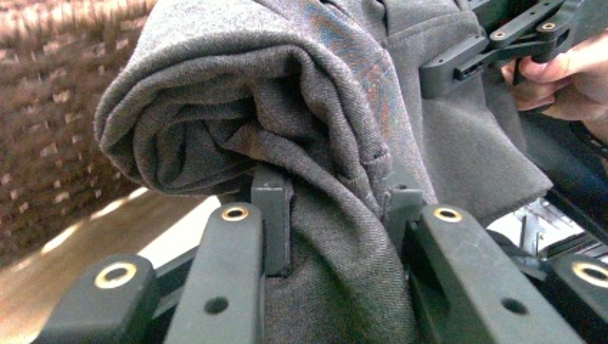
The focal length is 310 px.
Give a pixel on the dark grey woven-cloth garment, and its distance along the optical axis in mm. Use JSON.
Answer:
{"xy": [287, 108], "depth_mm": 91}

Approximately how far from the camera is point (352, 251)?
82mm

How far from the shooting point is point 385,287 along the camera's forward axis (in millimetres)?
77

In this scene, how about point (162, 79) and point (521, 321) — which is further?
point (162, 79)

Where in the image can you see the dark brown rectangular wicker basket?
(43, 108)

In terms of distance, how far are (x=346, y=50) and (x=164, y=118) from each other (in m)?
0.064

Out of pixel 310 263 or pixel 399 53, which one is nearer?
pixel 310 263

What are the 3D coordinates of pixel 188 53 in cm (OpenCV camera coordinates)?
(-3.0, -3.1, 8.0)

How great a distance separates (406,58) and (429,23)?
2.6 cm

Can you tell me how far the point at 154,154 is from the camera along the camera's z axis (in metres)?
0.100

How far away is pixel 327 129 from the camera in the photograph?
9.3 cm

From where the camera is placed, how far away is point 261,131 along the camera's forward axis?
0.094 meters

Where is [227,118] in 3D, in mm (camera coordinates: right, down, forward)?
(-24, -17, 96)

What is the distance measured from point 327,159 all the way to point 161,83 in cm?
5.0

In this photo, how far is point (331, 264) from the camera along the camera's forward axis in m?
0.083

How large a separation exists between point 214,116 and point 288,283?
5.4 cm

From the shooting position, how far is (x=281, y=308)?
87 millimetres

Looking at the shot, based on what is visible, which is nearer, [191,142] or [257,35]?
[257,35]

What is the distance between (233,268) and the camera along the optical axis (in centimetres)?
6.0
